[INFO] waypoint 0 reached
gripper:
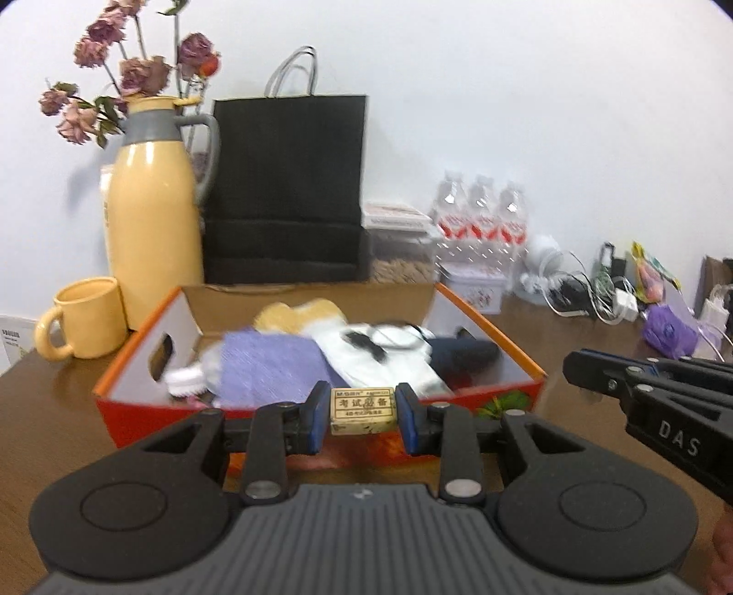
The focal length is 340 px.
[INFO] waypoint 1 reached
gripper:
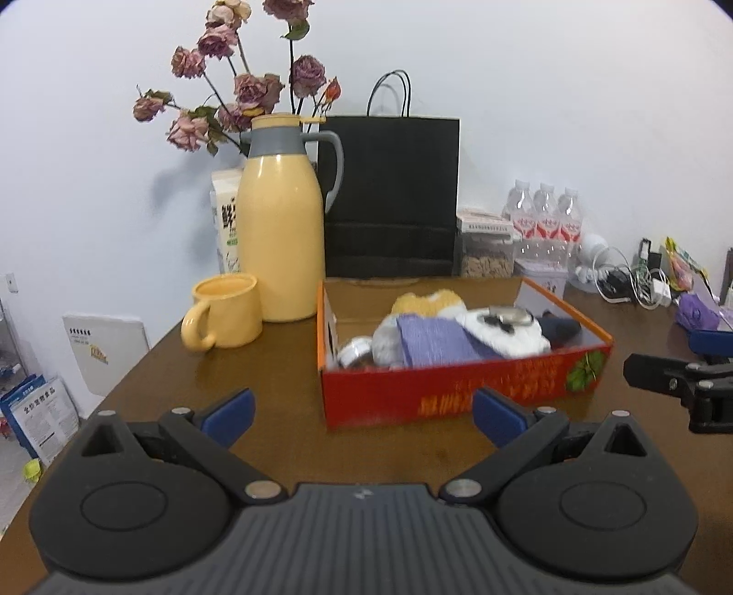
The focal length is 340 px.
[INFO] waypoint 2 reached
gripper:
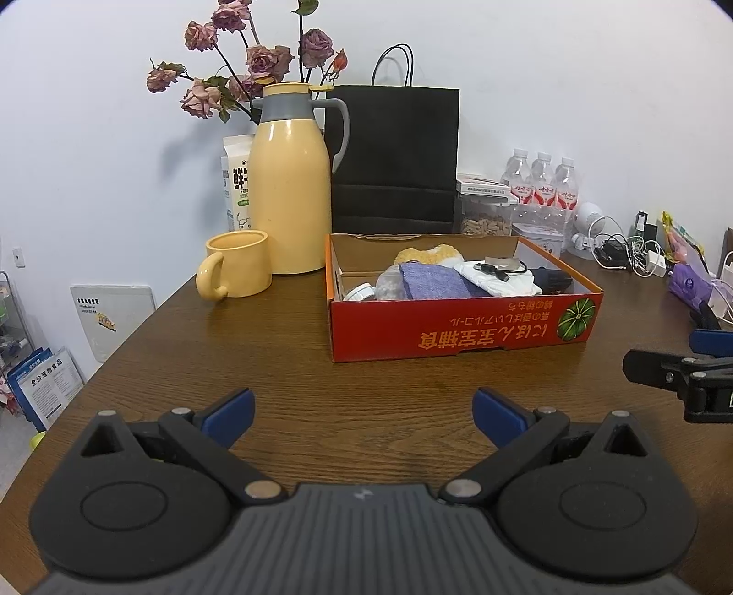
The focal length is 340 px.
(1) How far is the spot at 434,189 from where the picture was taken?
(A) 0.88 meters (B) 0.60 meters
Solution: (B)
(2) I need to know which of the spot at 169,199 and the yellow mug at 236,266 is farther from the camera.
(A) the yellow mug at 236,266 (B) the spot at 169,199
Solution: (B)
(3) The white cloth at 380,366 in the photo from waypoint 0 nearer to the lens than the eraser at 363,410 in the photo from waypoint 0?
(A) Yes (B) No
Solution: (B)
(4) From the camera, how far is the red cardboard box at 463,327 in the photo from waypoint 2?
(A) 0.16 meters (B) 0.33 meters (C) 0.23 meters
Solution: (B)
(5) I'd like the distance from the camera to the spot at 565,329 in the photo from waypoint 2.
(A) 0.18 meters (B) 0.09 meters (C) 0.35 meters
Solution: (C)
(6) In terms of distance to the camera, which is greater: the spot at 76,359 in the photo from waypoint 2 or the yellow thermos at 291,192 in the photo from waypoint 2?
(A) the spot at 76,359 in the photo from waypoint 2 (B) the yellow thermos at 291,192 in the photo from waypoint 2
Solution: (A)
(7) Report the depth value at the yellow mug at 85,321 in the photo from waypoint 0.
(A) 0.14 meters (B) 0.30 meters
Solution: (B)
